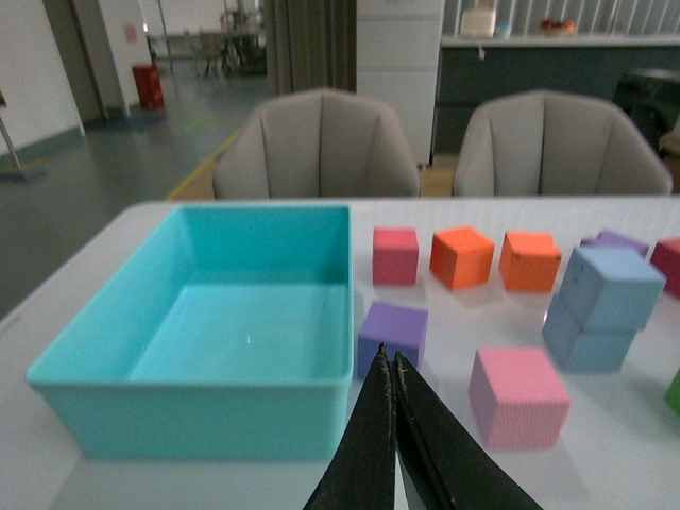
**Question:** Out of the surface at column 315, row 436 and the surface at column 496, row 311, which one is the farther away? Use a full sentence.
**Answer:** Of the surface at column 315, row 436 and the surface at column 496, row 311, the one farther from the camera is the surface at column 496, row 311.

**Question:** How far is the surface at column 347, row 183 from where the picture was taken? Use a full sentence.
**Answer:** The range from the camera to the surface at column 347, row 183 is 1026 mm.

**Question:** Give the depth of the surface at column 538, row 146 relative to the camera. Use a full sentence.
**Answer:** The picture puts the surface at column 538, row 146 at a depth of 1029 mm.

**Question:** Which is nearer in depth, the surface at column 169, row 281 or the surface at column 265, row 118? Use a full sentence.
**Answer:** Looking at the surface at column 169, row 281 and the surface at column 265, row 118, the camera sits closer to the surface at column 169, row 281.

